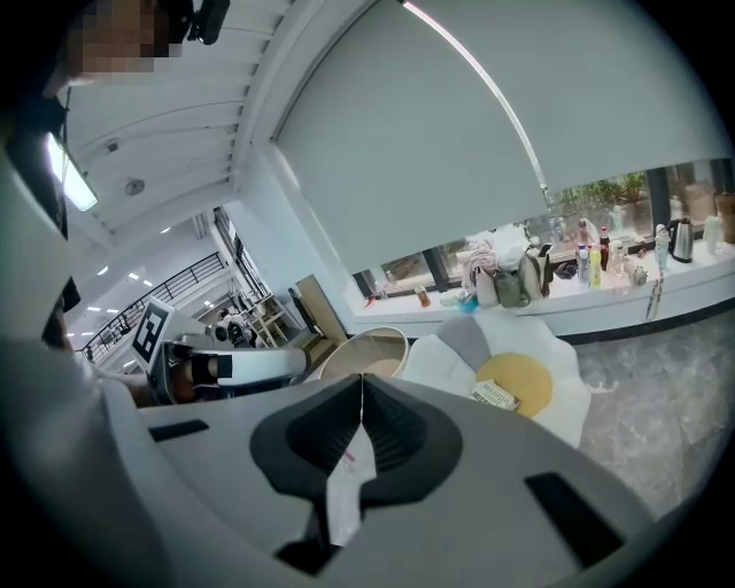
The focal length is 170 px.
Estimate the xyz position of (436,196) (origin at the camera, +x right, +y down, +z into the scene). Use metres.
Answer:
(0.447, -0.609, 0.973)

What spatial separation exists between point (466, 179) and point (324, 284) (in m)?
1.645

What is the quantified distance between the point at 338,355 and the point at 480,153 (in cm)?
160.6

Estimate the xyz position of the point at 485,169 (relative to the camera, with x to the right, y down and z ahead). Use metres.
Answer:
(0.652, -0.679, 0.720)

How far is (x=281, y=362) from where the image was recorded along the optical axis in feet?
0.420

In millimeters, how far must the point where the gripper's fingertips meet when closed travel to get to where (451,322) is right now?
1006

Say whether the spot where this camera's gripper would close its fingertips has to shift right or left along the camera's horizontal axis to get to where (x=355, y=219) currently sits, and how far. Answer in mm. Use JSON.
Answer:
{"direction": "left", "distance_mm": 89}

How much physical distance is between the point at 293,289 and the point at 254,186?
5.178 feet

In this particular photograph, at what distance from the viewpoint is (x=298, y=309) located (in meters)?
2.701

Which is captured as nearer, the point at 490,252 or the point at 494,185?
the point at 494,185

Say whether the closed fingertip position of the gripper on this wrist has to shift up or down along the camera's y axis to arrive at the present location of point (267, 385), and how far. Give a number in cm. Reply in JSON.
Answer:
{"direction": "down", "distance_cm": 2.4}

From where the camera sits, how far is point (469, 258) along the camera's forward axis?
3.184 ft

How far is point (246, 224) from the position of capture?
2546 mm

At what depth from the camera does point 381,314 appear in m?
1.618

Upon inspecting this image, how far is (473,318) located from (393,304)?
0.819 metres

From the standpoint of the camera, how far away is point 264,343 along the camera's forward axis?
102.83 inches

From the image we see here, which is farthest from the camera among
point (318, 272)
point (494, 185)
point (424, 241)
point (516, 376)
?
point (318, 272)

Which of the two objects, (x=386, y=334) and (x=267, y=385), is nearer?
(x=267, y=385)

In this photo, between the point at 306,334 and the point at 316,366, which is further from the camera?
the point at 306,334

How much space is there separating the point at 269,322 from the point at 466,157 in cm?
309.6

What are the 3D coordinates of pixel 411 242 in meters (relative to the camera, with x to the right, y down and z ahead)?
(0.342, -0.378, 1.256)

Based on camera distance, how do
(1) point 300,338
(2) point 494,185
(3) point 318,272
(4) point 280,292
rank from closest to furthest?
(2) point 494,185
(3) point 318,272
(1) point 300,338
(4) point 280,292

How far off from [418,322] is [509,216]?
967 mm

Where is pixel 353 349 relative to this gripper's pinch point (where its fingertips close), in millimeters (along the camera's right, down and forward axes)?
(-96, 390, 1207)

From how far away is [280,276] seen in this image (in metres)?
2.657

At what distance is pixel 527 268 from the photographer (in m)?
0.683

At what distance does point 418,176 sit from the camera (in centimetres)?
96.7
